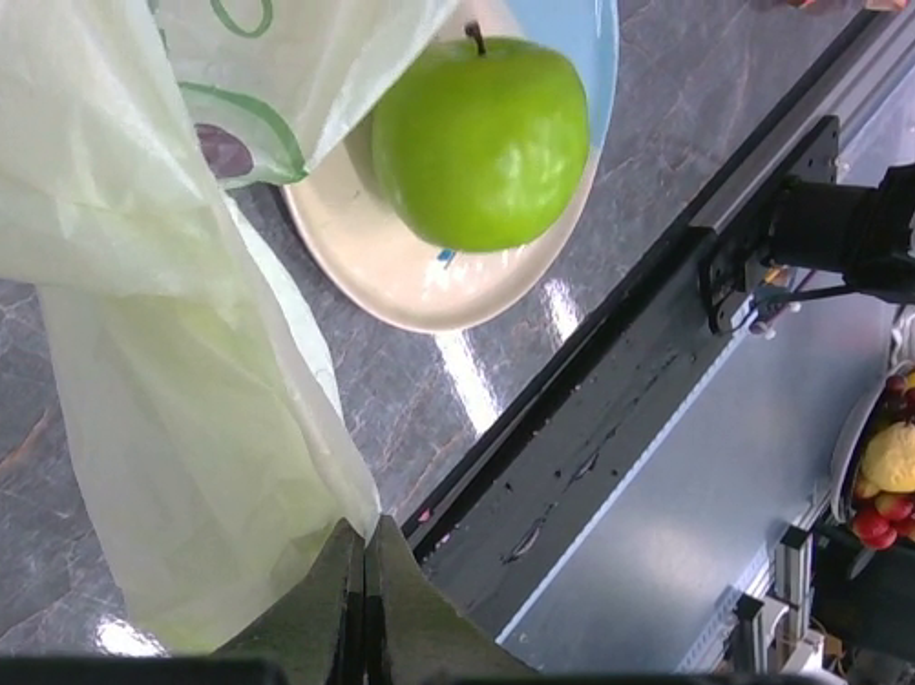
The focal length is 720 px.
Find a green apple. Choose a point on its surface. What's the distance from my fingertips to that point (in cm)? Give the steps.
Where the fingertips would meet: pixel (365, 530), depth ≈ 14.9 cm
Green apple: pixel (483, 128), depth ≈ 23.7 cm
Forward = object depth − fingertip depth = 23.7 − 14.9 = 8.8 cm
Right of the fingertips ≈ 3.8 cm
Down from the fingertips ≈ -12.3 cm
Distance = √(forward² + right² + down²) = √(8.8² + 3.8² + (-12.3)²) = 15.6 cm
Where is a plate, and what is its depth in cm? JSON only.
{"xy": [422, 287], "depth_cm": 33.4}
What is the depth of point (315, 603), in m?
0.098
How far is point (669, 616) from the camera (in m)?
0.711
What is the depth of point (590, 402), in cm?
47.9
